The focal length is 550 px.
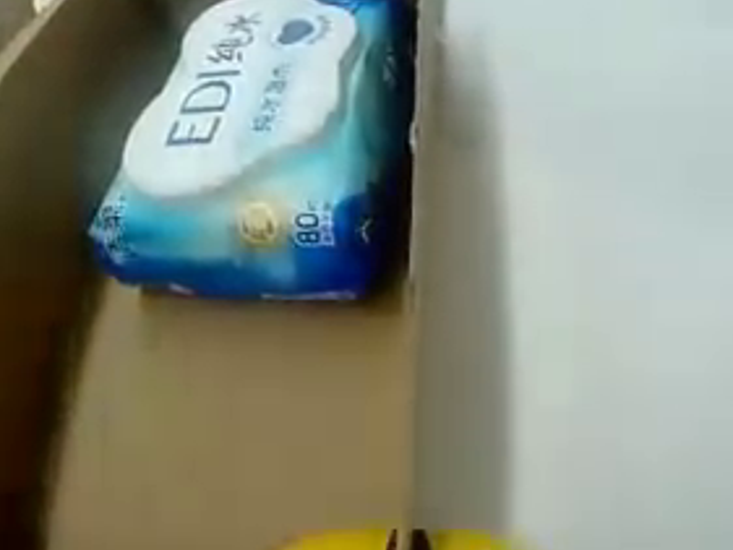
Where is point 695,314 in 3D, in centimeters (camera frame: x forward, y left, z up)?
(17.3, -11.8, -1.4)

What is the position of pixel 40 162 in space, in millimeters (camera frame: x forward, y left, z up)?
(189, 131, 45)

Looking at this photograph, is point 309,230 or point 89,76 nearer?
point 309,230

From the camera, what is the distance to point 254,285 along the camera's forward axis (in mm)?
178

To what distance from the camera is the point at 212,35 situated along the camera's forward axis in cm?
19.5

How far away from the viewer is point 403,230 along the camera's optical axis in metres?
0.204

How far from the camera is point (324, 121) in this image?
16.3 centimetres

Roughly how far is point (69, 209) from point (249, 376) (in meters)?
0.108

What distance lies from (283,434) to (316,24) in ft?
0.475

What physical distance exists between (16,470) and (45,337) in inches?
2.13

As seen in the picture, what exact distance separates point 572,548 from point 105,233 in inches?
7.14

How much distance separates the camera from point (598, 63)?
0.250m

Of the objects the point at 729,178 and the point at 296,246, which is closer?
the point at 296,246

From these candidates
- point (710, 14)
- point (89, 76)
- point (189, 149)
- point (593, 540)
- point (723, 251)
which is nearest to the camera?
point (593, 540)

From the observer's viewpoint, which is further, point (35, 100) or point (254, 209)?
point (35, 100)

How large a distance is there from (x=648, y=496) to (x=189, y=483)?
14.7cm

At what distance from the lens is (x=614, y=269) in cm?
18.8

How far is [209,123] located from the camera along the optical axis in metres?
0.167

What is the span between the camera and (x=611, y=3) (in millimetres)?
281

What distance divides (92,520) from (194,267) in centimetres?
9.7

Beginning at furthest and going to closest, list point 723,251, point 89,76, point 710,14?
point 710,14, point 89,76, point 723,251

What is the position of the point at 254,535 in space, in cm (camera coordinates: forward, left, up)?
(15.6, 3.6, -8.1)

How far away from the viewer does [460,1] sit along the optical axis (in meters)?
0.295
